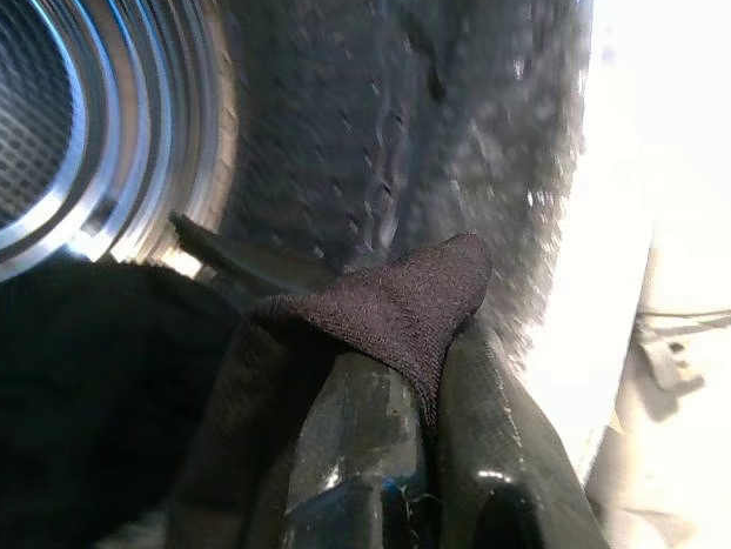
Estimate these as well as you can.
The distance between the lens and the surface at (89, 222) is 0.561 metres.
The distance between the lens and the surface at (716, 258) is 0.389 metres.
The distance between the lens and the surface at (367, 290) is 0.085 metres.
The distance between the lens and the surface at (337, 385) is 0.069 metres.
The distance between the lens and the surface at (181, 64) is 0.564 metres.
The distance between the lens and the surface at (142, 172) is 0.580 metres.
